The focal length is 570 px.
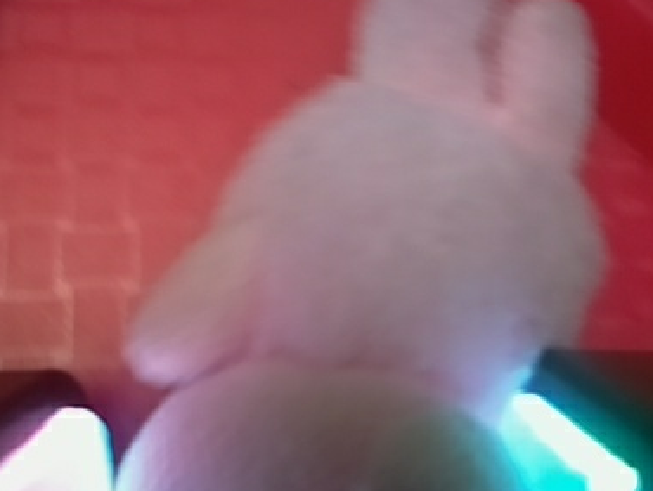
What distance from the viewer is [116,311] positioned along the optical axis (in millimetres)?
72

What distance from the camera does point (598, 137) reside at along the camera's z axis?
101mm

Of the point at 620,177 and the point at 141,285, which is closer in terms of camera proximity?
the point at 141,285

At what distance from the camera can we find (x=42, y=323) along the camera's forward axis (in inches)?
2.72

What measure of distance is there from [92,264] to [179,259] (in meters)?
0.011

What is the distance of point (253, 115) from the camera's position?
0.271 ft

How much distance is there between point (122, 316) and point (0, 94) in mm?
36

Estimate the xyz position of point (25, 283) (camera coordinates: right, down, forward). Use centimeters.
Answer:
(-3.8, 0.5, 6.9)

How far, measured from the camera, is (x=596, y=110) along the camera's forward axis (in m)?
0.101

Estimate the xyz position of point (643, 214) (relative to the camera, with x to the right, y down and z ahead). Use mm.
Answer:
(54, -5, 99)

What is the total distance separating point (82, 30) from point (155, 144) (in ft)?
0.069

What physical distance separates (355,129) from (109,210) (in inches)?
1.35

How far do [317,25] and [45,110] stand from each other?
0.142ft

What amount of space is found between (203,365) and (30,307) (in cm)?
2.5

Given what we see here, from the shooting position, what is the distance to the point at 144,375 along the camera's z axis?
0.068 metres

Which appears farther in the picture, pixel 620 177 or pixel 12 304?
pixel 620 177

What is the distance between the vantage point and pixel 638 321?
9.3 centimetres

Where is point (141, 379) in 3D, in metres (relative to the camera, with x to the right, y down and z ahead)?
(-0.022, 0.016, 0.069)

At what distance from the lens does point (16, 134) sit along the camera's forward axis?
0.073m

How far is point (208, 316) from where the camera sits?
0.213 ft
